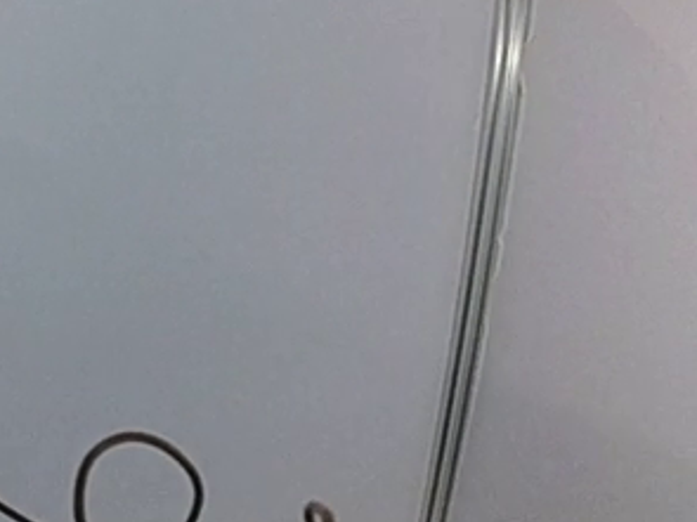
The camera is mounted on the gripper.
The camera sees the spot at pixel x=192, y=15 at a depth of 66 centimeters.
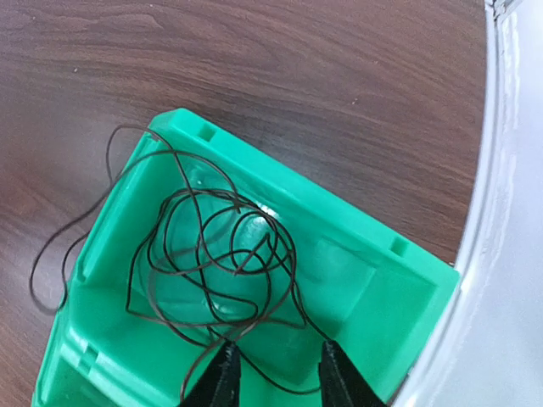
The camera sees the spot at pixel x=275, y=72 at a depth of 20 centimeters.
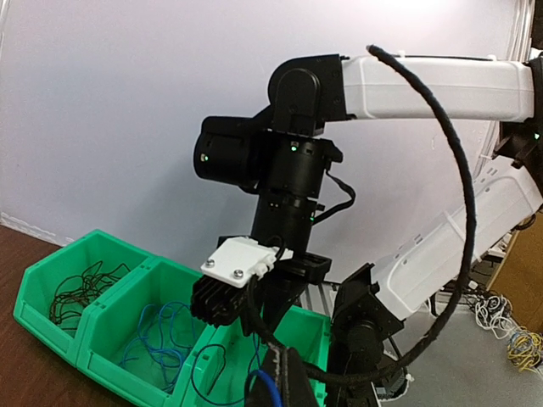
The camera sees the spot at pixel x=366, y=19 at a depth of 37 centimeters.
